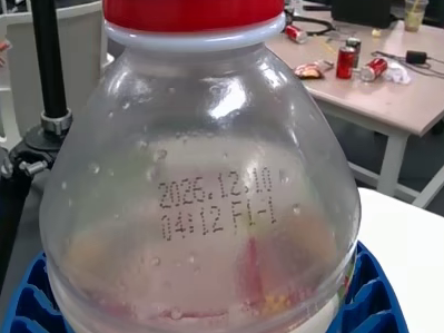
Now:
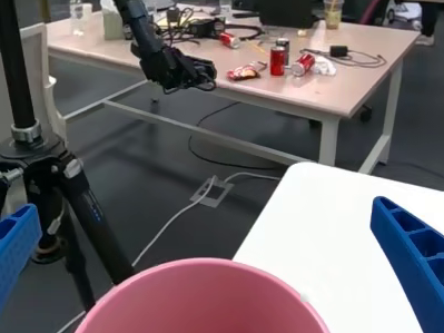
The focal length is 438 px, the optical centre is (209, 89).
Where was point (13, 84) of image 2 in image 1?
[45, 69]
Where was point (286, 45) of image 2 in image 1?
[357, 45]
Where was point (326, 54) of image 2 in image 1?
[401, 59]
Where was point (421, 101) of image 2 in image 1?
out of view
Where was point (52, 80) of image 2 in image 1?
[110, 58]
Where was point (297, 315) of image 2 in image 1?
out of view
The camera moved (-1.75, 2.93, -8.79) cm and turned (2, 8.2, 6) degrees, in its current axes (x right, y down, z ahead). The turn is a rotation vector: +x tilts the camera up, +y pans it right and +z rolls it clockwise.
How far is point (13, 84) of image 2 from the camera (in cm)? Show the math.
In image 1: (45, 69)
Lens distortion: small
With the camera's turn undone = (45, 69) rotated by (-2, -8.2, -6) degrees = (-31, 105)
Disparity in x = -31 − 13 = -44 px
Pixels from centre = -31 − 209 = -240 px
Depth = (focal length × move right − pixels from centre × move ahead) / disparity = (438 × (-1.75) − (-240) × (-8.79)) / (-44) = (-766.5 − 2109.6) / (-44) = -2876.1 / (-44) = 65.4 cm
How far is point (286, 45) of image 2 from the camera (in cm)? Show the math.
In image 1: (357, 45)
Lens distortion: small
With the camera's turn undone = (357, 45) rotated by (-2, -8.2, -6) degrees = (285, 50)
Disparity in y = 50 − 45 = 5 px, too small to triangulate
Depth ≈ 162.4 cm
